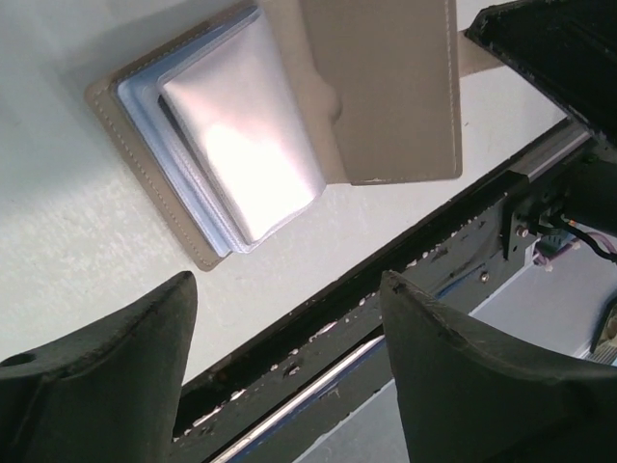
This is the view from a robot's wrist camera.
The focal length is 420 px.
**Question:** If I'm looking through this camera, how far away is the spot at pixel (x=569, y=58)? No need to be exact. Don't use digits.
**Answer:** Seventeen centimetres

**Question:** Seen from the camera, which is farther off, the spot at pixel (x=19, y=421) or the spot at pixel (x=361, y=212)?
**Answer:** The spot at pixel (x=361, y=212)

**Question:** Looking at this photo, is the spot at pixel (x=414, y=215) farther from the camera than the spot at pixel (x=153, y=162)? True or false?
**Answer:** True

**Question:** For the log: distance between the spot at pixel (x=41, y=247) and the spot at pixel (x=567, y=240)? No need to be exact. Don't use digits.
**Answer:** Fifty-two centimetres

